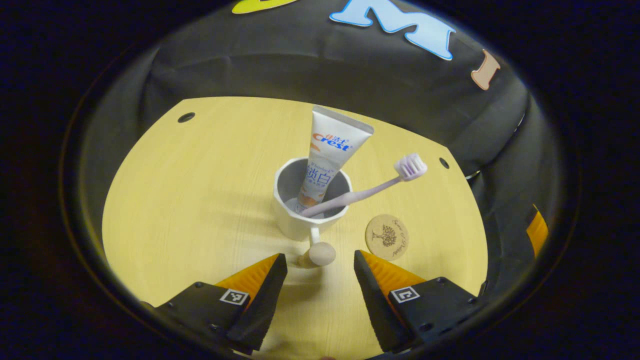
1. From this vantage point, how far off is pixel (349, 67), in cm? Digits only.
31.5
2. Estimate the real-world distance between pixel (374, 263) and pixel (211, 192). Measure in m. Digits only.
0.256
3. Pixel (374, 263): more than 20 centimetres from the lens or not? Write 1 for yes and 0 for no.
0
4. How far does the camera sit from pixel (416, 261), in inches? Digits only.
9.2
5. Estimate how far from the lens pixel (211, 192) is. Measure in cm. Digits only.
22.1
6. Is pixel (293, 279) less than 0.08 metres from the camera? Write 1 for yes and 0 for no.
0
